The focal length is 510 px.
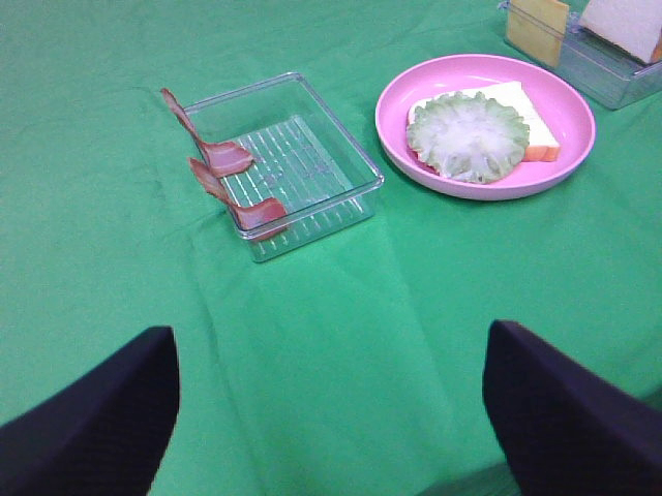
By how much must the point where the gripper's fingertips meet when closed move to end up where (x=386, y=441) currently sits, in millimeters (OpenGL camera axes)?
(38, -113, -222)

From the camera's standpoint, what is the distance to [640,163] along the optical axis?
1.629ft

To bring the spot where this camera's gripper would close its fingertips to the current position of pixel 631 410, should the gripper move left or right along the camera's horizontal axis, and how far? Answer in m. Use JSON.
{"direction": "right", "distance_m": 0.047}

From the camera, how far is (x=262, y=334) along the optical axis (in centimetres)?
39.8

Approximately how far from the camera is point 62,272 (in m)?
0.449

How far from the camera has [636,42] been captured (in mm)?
596

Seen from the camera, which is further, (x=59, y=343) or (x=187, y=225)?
(x=187, y=225)

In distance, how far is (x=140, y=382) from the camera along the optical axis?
98 mm

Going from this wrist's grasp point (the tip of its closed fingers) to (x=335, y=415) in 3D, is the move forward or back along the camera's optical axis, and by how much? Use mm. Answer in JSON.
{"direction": "forward", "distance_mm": 234}

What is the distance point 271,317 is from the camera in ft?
1.337

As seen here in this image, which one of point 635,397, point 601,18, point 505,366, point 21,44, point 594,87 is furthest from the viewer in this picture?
point 21,44

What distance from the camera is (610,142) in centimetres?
51.8

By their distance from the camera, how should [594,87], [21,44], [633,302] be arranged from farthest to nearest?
[21,44], [594,87], [633,302]

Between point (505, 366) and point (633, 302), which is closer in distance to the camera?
point (505, 366)

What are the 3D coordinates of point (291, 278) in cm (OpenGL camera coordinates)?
(-3.2, -4.5, -43.0)

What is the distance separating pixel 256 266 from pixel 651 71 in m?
0.446

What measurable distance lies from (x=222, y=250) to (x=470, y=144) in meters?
0.253

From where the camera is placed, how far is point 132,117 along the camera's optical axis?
23.13 inches

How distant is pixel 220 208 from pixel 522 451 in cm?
41.5

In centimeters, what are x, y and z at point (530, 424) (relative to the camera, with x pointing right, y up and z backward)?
(3.8, -3.8, -9.8)

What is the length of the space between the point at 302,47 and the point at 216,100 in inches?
7.65

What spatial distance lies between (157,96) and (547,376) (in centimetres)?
60.3

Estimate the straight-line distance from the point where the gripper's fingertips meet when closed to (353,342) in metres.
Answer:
0.276

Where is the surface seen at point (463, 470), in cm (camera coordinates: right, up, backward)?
(8.6, -15.7, -33.0)

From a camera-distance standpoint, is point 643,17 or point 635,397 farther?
point 643,17

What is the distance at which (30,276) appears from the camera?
448mm

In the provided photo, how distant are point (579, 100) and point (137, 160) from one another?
1.500 ft
